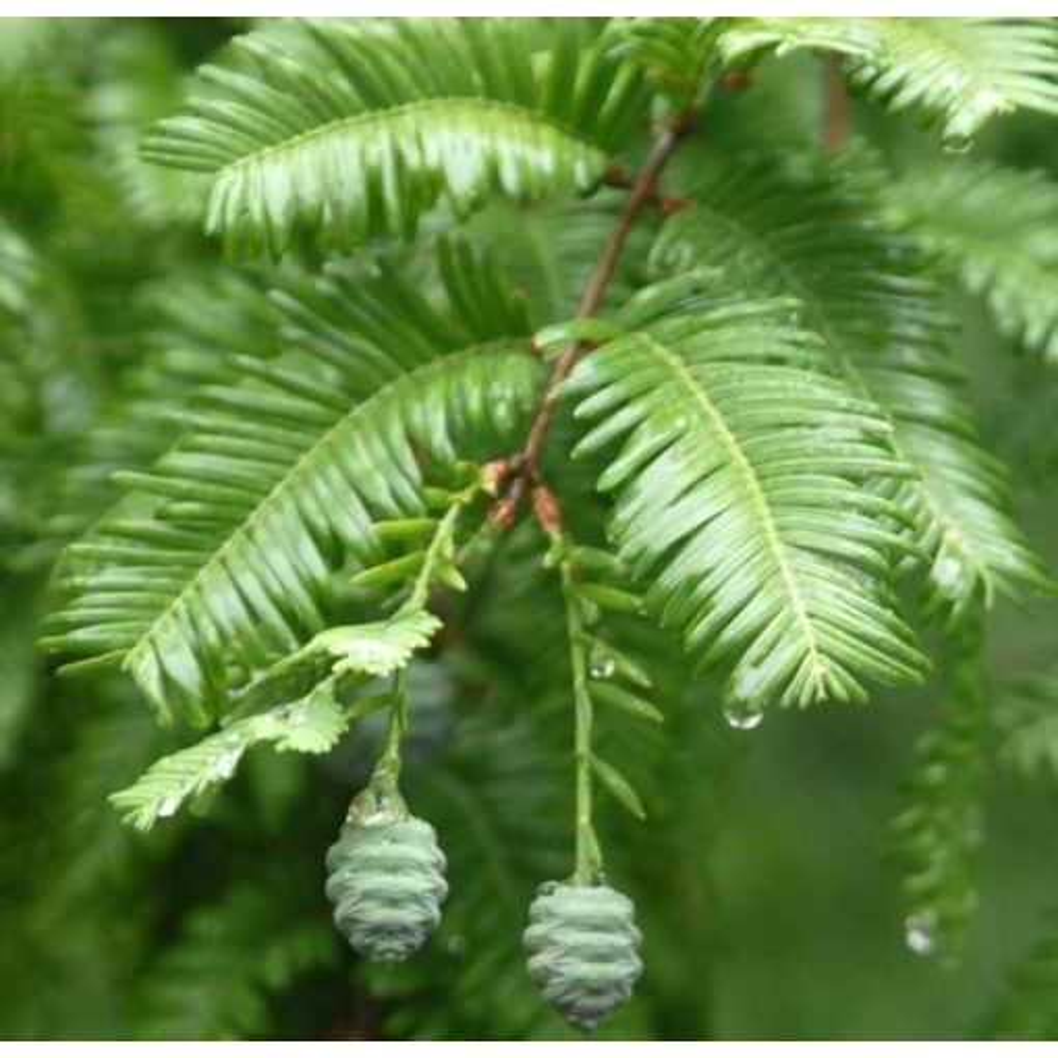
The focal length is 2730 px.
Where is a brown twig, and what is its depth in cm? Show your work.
Position in the image: (588, 310)
Edges: (500, 525), (679, 115)
Span in pixels = √((679 - 500)² + (525 - 115)²) = 447 px
Physical span ≈ 5.5 cm
Distance = focal length · physical span / span in pixels = 2730 · 5.5 / 447 = 33.6 cm
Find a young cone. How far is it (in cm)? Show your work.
Position in the image: (386, 878)
Edges: (380, 793), (391, 961)
Span in pixels = √((391 - 380)² + (961 - 793)²) = 168 px
Physical span ≈ 1.7 cm
Distance = focal length · physical span / span in pixels = 2730 · 1.7 / 168 = 27.6 cm
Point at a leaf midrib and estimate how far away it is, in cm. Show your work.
Position in the image: (285, 484)
Edges: (123, 662), (505, 343)
Span in pixels = √((505 - 123)² + (662 - 343)²) = 498 px
Physical span ≈ 5.5 cm
Distance = focal length · physical span / span in pixels = 2730 · 5.5 / 498 = 30.2 cm
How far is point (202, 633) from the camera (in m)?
0.291
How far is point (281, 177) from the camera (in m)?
0.306
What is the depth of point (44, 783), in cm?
39.4
